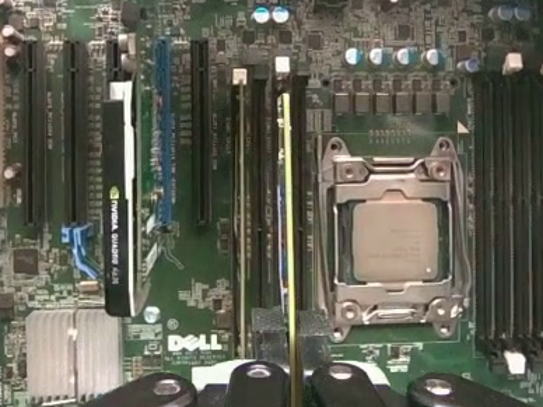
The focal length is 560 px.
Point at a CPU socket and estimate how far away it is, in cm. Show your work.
Location: (395, 248)
Endpoints: (389, 158), (393, 323)
Size in the image = sqrt((393 - 389)**2 + (323 - 158)**2) = 165 px
Real size ~ 8.3 cm
Distance = focal length * real size / size in the image = 560 * 8.3 / 165 = 28.2 cm
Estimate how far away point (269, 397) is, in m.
0.106
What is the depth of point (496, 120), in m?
0.284
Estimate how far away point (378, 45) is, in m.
0.283
